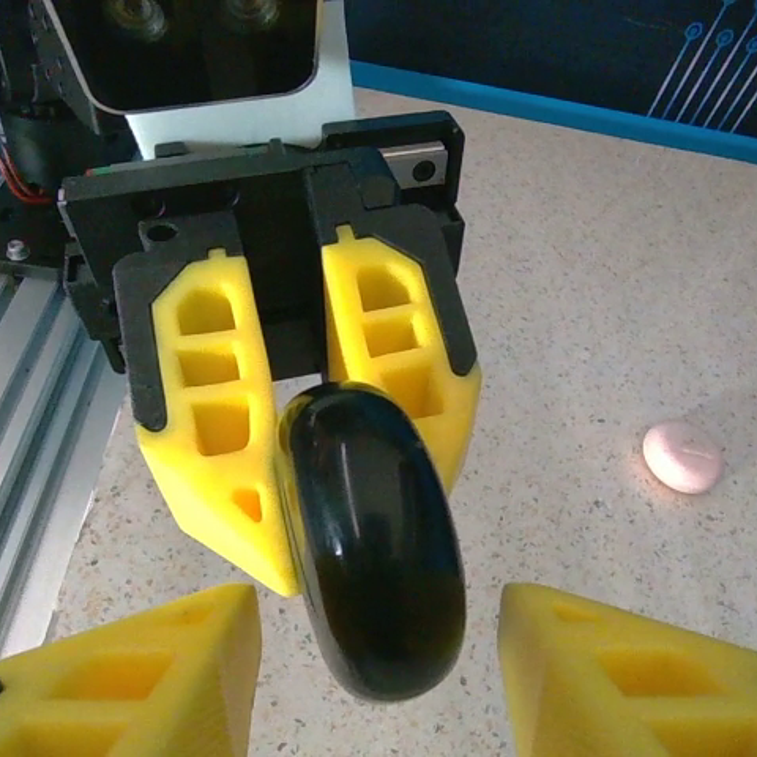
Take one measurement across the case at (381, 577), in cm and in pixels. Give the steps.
Physical size: about 4.7 cm
Opposite edges: (335, 382), (410, 698)
Size in pixels = sqrt((410 - 335)^2 + (698 - 382)^2) = 325 px
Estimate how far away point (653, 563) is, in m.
0.345
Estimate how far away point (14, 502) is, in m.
0.303
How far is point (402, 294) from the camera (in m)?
0.127
